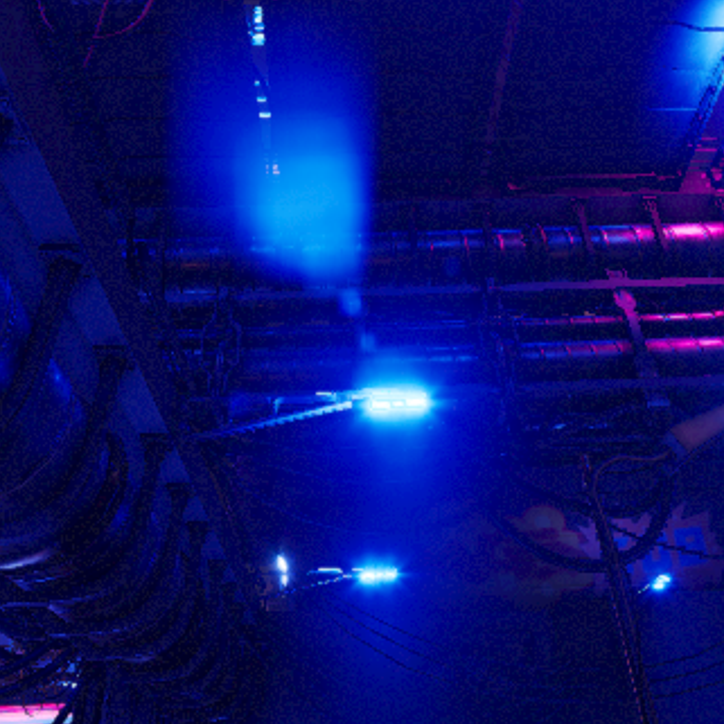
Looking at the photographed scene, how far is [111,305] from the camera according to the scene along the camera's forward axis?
265 inches

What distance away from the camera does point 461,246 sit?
14396 millimetres

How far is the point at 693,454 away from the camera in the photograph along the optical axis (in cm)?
532

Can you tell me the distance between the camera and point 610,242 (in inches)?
571

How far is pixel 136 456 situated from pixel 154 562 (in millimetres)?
1382

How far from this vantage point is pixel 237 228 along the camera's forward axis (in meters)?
14.3

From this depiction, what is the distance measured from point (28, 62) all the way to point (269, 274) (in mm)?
9259

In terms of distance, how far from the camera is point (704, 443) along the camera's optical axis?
501 cm

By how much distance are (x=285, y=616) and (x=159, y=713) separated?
5717 mm

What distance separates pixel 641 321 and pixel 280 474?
1745 cm

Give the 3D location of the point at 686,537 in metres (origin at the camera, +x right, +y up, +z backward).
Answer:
(11.23, -5.99, -25.38)

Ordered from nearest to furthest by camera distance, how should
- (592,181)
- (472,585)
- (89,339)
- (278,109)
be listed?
(89,339) < (278,109) < (592,181) < (472,585)

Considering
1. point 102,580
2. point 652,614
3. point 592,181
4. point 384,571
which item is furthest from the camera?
point 652,614

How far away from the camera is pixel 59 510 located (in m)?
6.46

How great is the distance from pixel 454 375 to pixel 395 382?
3.48 feet

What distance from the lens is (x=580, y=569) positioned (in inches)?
470

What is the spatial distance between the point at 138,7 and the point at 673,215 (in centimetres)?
1140

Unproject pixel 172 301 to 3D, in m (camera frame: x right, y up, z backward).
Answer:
(-3.52, 1.18, -13.35)

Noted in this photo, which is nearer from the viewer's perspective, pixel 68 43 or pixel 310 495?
pixel 68 43

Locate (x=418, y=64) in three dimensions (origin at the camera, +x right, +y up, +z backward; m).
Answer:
(1.00, 5.32, -12.53)

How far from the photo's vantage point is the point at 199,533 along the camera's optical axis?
37.8 ft

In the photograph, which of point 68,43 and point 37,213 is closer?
point 37,213

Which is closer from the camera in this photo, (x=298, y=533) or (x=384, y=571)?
(x=384, y=571)
